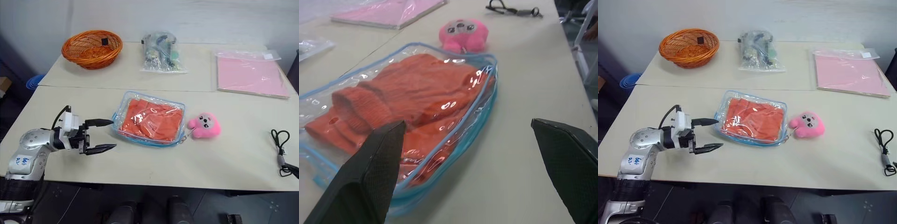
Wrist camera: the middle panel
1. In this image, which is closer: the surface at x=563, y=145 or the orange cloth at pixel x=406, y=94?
The surface at x=563, y=145.
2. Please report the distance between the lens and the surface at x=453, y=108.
Roughly 20.6 cm.
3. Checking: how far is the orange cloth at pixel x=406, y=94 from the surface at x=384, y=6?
Roughly 55.2 cm.
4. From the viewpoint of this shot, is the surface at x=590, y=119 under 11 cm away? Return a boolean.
False
